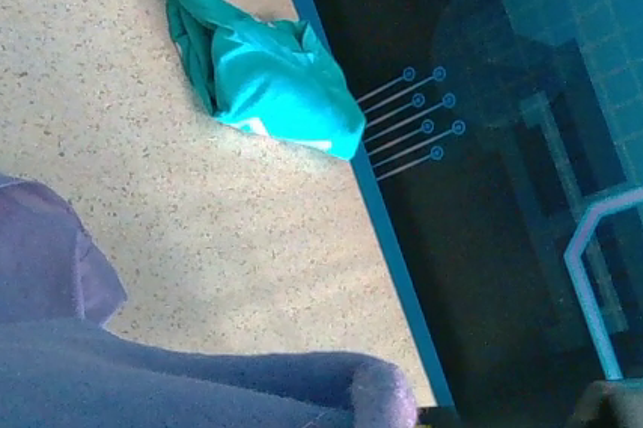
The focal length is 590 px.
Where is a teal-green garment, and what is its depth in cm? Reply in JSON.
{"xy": [264, 77], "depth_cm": 54.7}
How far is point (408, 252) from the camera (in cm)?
80.3
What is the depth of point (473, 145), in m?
0.737
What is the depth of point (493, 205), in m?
0.736
